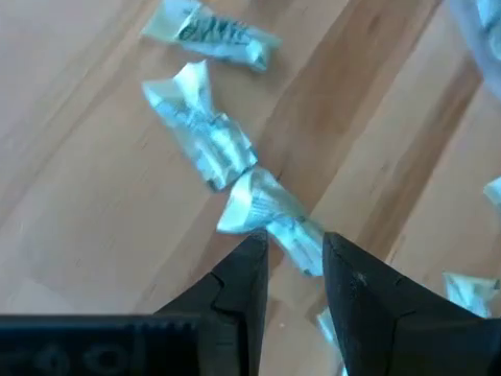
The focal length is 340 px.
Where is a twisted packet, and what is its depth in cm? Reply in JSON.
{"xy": [214, 141], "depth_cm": 15.2}
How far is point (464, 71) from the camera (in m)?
0.190
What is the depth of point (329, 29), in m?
0.178
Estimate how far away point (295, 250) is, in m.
0.149
